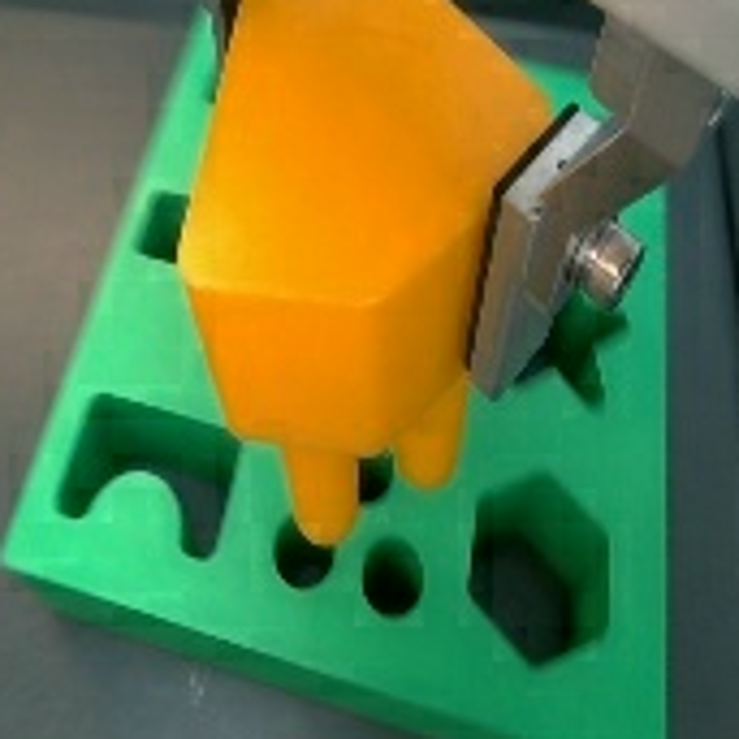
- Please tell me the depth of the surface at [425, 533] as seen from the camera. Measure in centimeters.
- 24.2cm.
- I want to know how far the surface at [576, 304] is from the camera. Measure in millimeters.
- 288mm.
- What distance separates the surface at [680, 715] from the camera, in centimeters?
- 27.1cm.
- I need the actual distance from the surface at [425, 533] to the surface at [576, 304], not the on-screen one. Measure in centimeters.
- 10.4cm.
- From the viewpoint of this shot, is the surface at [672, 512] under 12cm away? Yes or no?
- No.
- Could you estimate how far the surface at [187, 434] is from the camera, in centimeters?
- 26.5cm.
